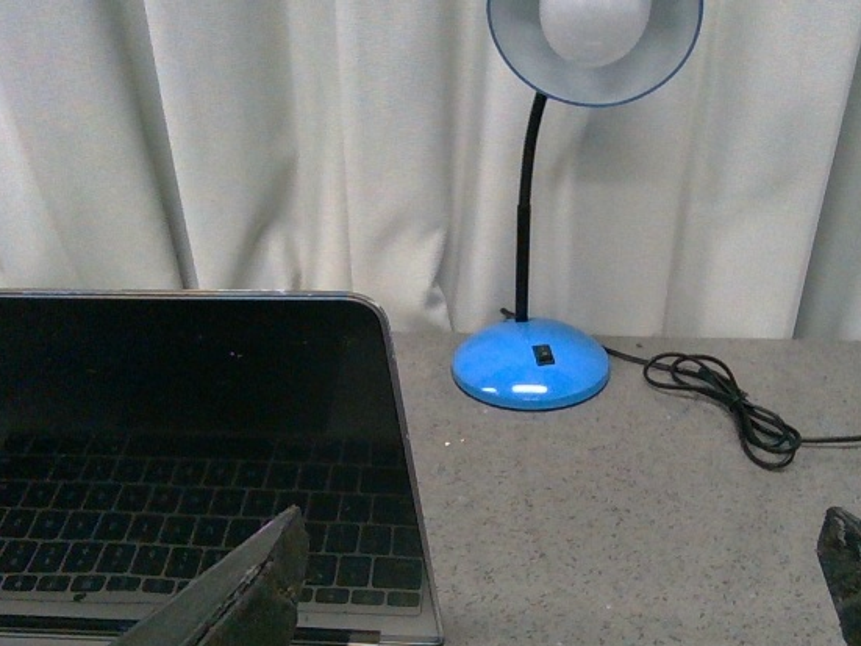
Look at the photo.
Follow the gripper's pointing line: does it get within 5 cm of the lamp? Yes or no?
No.
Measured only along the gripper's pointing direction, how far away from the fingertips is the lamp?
31.9 cm.
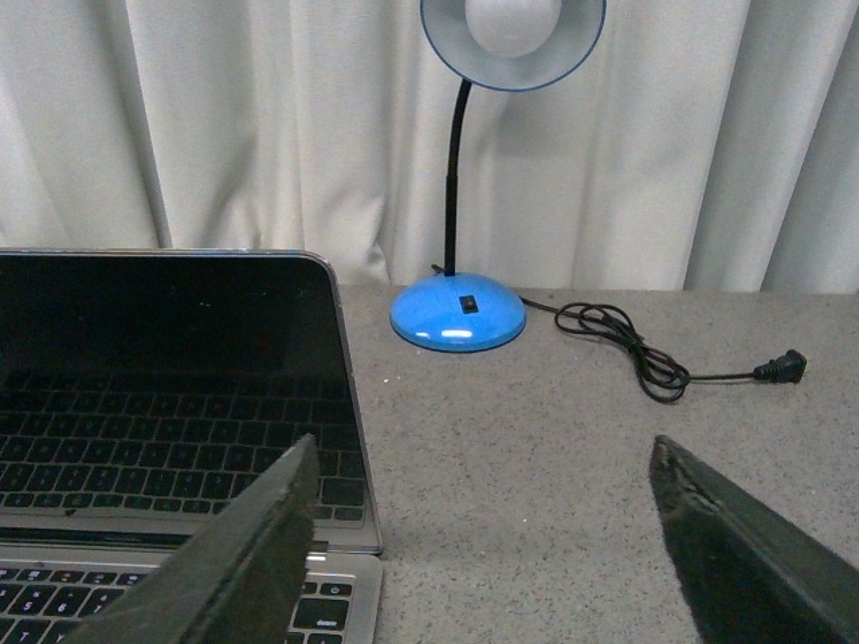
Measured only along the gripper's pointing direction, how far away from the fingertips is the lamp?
31.9 cm.
